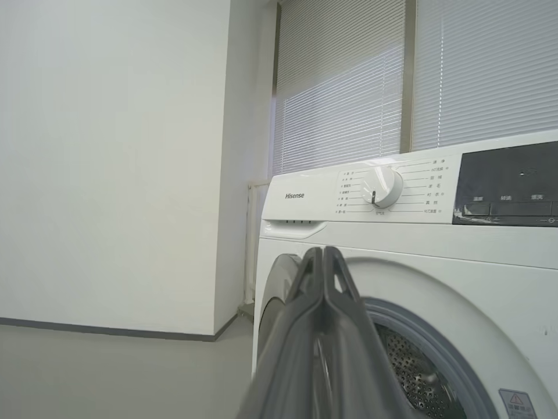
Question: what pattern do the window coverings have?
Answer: They have thin, closely spaced horizontal slats.

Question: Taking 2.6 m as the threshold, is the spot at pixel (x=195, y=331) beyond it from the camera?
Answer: No

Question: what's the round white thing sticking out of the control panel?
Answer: A selector dial

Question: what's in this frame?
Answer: A grey gripper in front of a white front-loading washing machine, with a plain white wall on the left and windows with blinds behind.

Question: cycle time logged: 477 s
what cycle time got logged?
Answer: The logged cycle time is 477 s.

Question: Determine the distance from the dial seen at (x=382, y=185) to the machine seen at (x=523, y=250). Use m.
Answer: The segment joining the dial seen at (x=382, y=185) and the machine seen at (x=523, y=250) has a length of 0.15 m.

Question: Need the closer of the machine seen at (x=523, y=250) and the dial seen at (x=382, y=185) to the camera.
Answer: Of the machine seen at (x=523, y=250) and the dial seen at (x=382, y=185), the camera is closer to the machine.

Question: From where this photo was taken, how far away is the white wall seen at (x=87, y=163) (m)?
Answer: The white wall seen at (x=87, y=163) sits 1.46 m from the camera.

